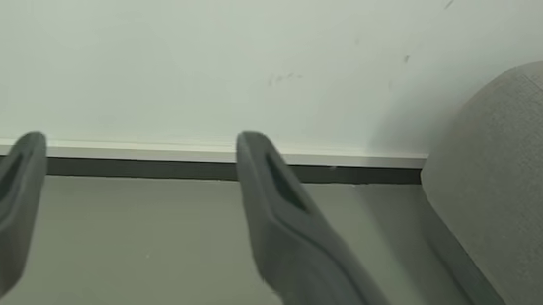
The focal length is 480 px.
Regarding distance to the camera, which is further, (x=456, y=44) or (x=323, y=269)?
(x=456, y=44)

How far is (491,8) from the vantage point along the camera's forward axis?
0.80 metres

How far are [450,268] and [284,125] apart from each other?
31.1 centimetres

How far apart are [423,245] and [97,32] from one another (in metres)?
0.61

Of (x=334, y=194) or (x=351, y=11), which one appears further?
(x=334, y=194)

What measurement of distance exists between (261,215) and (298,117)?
0.72m

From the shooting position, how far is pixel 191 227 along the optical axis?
2.448 ft

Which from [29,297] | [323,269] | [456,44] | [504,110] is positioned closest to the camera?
[323,269]

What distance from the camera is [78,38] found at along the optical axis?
0.62 metres

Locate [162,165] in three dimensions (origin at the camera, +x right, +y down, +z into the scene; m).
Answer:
(-0.179, 0.023, 0.794)

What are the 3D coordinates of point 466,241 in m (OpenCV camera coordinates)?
(0.247, 0.115, 0.713)

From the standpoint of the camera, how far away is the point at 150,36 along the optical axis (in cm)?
65.5

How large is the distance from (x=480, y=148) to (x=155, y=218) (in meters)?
0.46

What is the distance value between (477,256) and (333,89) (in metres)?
0.30

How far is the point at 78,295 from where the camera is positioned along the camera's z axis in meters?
0.59

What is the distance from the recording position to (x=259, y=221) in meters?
0.11

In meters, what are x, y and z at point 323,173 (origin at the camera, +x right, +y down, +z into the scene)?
(0.087, 0.036, 0.901)

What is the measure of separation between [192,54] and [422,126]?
432 mm

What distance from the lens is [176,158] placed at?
0.78 metres

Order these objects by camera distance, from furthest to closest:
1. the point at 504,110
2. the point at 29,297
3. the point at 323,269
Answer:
the point at 504,110 → the point at 29,297 → the point at 323,269

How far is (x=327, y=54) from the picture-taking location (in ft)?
2.50

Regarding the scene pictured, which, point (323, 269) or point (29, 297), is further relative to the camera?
point (29, 297)

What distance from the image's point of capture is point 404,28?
2.543 feet
